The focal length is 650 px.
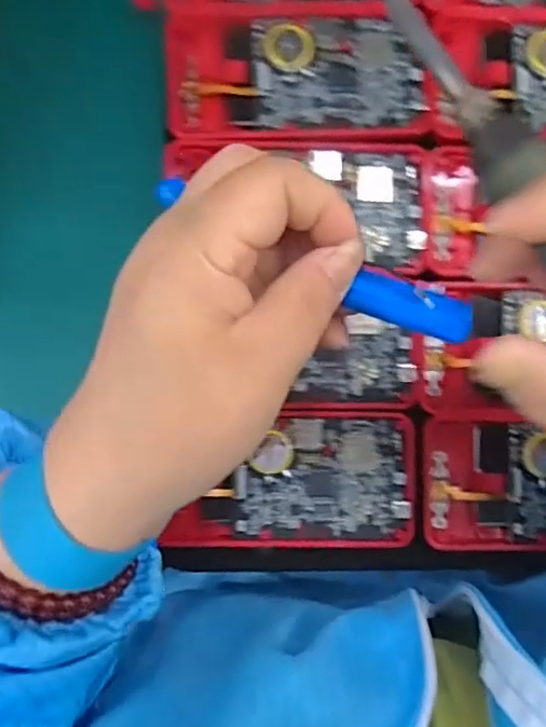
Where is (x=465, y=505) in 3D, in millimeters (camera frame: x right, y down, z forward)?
(91, 67, 295)

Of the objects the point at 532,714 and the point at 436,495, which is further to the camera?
the point at 436,495

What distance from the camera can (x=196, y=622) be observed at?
0.277 meters

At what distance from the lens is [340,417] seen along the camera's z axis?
0.991 feet

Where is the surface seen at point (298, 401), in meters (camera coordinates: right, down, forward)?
(0.013, 0.018, 0.303)

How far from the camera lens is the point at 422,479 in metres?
0.294

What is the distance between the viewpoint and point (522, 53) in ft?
1.023

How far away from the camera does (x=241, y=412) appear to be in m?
0.188

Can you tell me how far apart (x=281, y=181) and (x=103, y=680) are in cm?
19.6

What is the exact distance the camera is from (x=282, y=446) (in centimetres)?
30.3

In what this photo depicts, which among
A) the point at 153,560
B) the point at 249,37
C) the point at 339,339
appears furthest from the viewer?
the point at 249,37

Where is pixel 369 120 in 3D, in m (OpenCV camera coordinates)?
(0.048, -0.117, 0.319)

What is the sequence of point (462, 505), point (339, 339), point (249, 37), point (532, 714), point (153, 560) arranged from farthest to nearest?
1. point (249, 37)
2. point (462, 505)
3. point (153, 560)
4. point (339, 339)
5. point (532, 714)

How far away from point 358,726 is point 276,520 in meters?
0.112

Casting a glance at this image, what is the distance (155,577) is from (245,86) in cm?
22.7

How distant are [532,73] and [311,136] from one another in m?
0.111

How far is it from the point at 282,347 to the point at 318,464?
0.395 feet

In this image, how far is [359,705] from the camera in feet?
0.669

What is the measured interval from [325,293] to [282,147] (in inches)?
5.67

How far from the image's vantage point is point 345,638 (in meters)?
0.226

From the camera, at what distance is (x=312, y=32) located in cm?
32.1

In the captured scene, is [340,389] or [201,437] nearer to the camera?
[201,437]

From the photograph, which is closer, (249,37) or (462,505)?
(462,505)
